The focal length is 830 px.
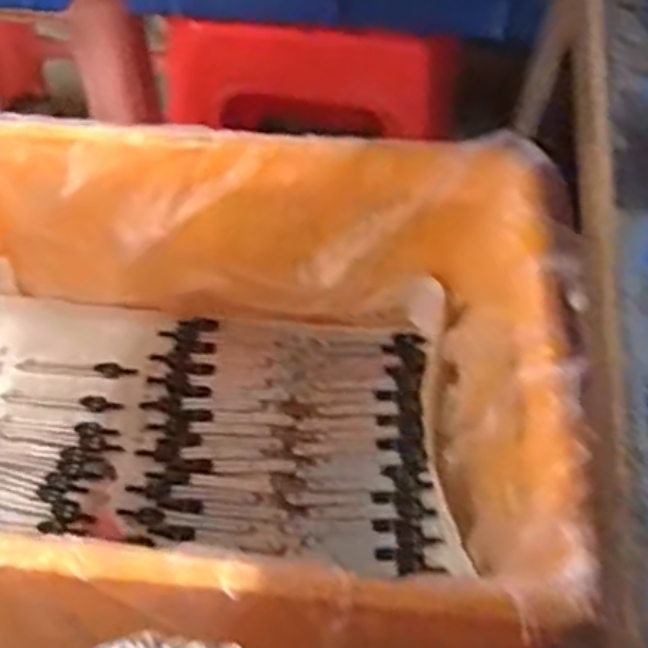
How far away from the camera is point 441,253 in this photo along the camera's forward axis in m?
0.697

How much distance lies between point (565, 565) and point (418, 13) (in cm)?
50.7

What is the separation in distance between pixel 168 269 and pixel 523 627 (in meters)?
0.391

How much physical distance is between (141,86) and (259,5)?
23.6 cm

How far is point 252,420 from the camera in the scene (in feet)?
2.512

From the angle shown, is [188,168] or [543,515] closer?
[543,515]

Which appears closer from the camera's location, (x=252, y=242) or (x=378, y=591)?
(x=378, y=591)

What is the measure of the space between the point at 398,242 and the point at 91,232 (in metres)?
0.250

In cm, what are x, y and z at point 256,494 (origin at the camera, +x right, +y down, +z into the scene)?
(-6.0, 14.9, 72.6)

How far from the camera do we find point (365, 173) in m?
0.656

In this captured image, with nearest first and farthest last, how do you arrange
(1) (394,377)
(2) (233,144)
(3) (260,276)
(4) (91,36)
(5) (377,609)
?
(5) (377,609)
(2) (233,144)
(3) (260,276)
(1) (394,377)
(4) (91,36)

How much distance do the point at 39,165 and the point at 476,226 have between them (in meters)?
0.338

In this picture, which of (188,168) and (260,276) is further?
(260,276)

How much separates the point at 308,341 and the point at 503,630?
407 millimetres

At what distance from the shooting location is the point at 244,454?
29.35 inches

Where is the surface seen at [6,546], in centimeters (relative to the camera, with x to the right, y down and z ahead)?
(-17.4, 12.3, 43.8)

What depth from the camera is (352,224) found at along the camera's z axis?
0.687 m

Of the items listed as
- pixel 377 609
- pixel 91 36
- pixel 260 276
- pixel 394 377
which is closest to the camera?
pixel 377 609

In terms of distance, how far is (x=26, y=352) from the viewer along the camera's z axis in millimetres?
785

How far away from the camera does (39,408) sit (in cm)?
75.3

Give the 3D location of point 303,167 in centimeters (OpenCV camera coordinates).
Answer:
(-1.7, -12.0, 64.5)

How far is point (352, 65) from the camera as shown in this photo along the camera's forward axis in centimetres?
81.8

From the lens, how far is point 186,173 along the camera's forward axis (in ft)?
2.075
